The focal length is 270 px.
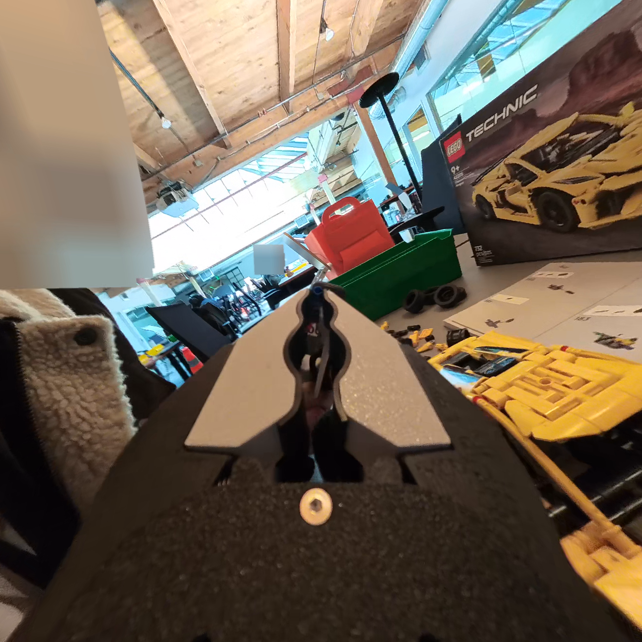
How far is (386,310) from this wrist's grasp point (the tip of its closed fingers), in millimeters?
460

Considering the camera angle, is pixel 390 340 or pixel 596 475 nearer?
pixel 390 340

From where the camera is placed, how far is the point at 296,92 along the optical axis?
14.885 ft

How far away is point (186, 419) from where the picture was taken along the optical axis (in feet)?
0.229

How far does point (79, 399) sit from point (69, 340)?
0.143 feet

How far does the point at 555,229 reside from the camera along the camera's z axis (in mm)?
410

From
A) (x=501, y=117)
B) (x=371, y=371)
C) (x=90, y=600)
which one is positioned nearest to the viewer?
(x=90, y=600)

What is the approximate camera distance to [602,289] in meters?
0.302

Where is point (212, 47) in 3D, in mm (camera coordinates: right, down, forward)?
(-1249, -3140, 3090)

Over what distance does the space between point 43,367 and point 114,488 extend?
0.648ft

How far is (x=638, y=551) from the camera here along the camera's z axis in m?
0.096

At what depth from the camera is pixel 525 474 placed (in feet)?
0.191

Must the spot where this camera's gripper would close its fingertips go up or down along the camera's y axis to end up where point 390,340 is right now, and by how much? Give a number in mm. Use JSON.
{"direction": "down", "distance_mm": 22}

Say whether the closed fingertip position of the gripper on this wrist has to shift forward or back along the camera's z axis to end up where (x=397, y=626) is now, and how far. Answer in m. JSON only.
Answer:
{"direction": "back", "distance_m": 0.115}

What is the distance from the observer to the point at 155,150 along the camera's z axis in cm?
409.4

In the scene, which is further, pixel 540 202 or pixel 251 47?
pixel 251 47

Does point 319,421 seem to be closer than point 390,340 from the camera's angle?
No

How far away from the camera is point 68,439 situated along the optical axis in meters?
0.180

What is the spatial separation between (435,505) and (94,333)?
25.4 cm

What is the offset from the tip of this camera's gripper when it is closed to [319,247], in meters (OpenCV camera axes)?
(-0.007, -0.297, 0.989)

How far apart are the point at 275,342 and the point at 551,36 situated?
17.805ft

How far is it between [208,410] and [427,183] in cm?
172.6

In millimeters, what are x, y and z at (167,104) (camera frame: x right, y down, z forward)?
(-1987, -2798, 3476)

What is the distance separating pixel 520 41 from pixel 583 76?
531.5 cm

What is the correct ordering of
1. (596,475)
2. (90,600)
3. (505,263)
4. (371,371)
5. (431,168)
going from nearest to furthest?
(90,600)
(371,371)
(596,475)
(505,263)
(431,168)

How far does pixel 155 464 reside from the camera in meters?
0.060

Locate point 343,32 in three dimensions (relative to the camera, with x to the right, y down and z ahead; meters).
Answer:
(0.321, -4.168, 3.893)
